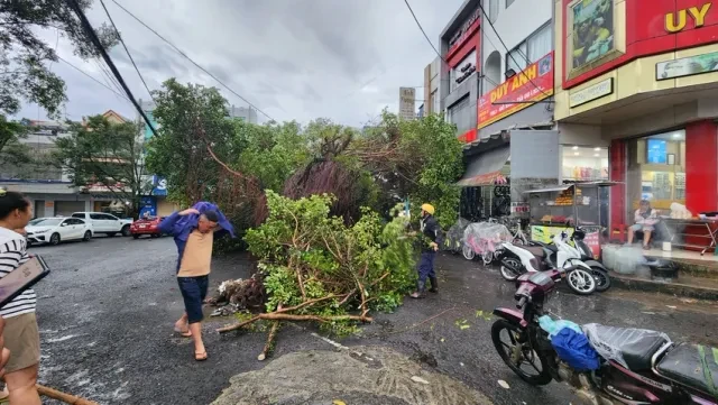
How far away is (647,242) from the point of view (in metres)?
8.66

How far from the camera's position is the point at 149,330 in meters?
4.41

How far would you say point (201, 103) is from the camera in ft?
39.3

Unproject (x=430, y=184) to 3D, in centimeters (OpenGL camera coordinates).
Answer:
(244, 61, -1134)

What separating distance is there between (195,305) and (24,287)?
5.78 ft

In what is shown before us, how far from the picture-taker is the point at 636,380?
2.22m

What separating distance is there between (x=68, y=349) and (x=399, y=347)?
3.82 metres

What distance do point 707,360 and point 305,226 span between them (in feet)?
15.8

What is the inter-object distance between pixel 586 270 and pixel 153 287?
861cm

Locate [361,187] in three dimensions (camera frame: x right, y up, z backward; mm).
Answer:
(71, 371, -8438)

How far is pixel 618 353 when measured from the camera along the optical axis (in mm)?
2287

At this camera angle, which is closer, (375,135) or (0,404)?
(0,404)

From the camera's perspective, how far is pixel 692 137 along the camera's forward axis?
8.34m

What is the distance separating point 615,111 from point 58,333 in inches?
505

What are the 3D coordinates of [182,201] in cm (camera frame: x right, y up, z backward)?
(-621, 4, -1166)

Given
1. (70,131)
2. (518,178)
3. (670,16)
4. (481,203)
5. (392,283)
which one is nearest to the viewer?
(392,283)

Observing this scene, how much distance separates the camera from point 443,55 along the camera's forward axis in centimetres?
2141

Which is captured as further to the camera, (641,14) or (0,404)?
(641,14)

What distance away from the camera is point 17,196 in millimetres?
2318

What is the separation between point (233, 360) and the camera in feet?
11.5

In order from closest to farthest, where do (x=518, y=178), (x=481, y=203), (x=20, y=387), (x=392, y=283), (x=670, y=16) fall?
(x=20, y=387) → (x=392, y=283) → (x=670, y=16) → (x=518, y=178) → (x=481, y=203)

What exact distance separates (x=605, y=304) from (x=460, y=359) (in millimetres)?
3785
